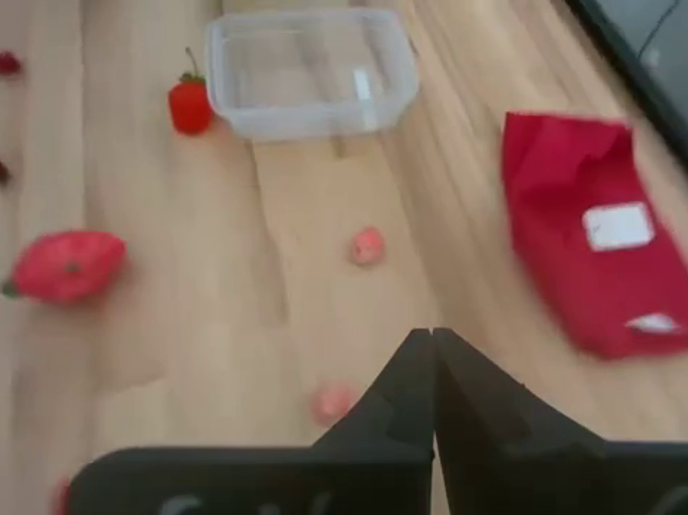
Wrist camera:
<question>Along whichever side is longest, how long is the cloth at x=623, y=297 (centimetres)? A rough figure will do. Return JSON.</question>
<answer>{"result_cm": 22}</answer>
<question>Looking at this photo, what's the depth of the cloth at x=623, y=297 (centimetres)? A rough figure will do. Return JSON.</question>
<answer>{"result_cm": 36}</answer>
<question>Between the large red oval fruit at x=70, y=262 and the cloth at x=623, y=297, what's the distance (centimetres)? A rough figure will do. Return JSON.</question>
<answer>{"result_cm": 40}</answer>
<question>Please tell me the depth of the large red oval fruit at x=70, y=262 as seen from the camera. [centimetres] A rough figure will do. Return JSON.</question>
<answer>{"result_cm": 31}</answer>
